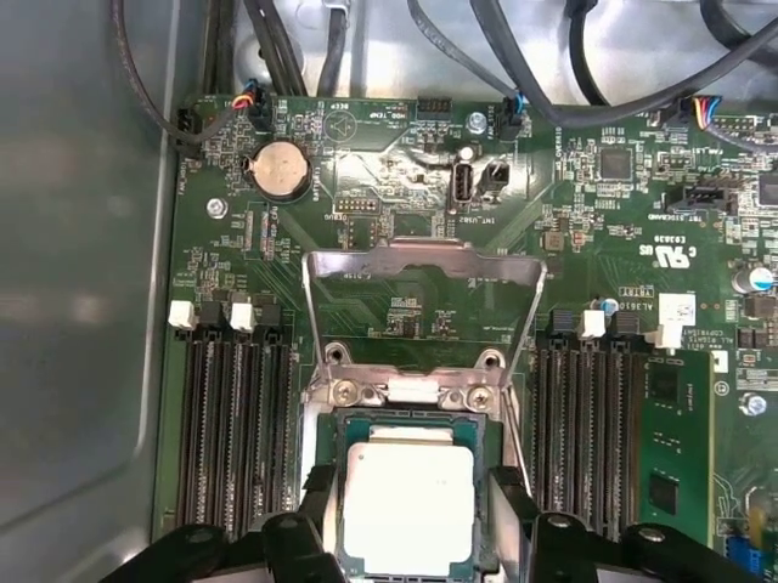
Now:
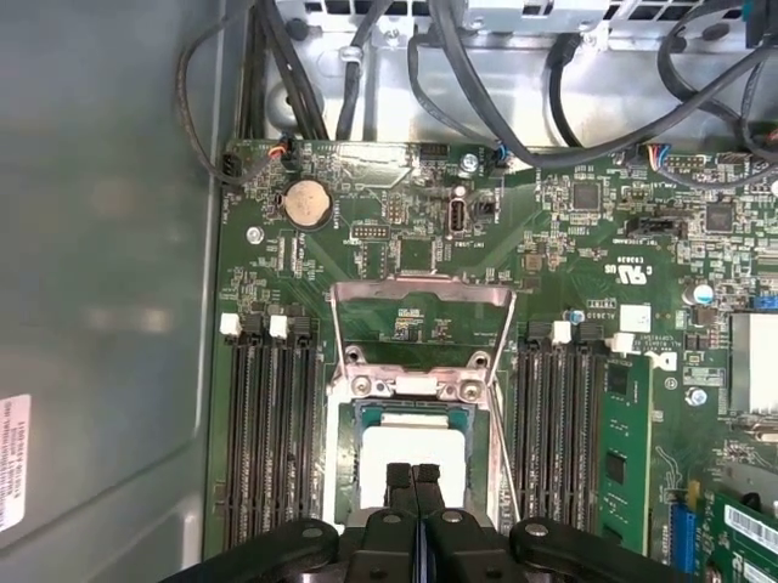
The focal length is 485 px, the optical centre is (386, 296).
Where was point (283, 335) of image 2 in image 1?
[248, 328]
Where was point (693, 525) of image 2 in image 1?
[758, 565]
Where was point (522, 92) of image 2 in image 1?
[534, 46]
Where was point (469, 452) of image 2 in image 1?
[479, 473]
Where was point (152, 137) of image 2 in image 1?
[72, 65]
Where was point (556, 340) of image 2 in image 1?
[586, 334]
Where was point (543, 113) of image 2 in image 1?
[561, 70]
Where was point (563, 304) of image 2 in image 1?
[590, 292]
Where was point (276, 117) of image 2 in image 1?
[247, 73]
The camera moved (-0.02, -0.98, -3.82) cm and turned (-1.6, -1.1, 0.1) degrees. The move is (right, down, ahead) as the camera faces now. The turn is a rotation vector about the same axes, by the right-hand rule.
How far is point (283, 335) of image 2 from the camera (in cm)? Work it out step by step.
Same point in image 1: (248, 328)
Lens distortion: small
Without the rotation = (248, 328) rotated by (1.6, 1.1, -0.1) degrees = (258, 315)
Parallax in x = 258 - 283 = -25 px
Pixels from centre = 258 - 386 = -128 px
Depth = (focal length · move right - pixels from centre · move ahead) / parallax = (485 · (-0.02) - (-128) · (-3.82)) / (-25) = (-9.7 - 488.96) / (-25) = -498.66 / (-25) = 19.9 cm
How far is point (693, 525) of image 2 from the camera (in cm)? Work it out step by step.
Same point in image 1: (758, 565)
Lens distortion: small
Without the rotation = (758, 565) rotated by (1.6, 1.1, -0.1) degrees = (768, 551)
Parallax in x = 768 - 693 = 75 px
Pixels from centre = 768 - 386 = 382 px
Depth = (focal length · move right - pixels from centre · move ahead) / parallax = (485 · (-0.02) - 382 · (-3.82)) / 75 = (-9.7 - (-1459.24)) / 75 = 1449.54 / 75 = 19.3 cm
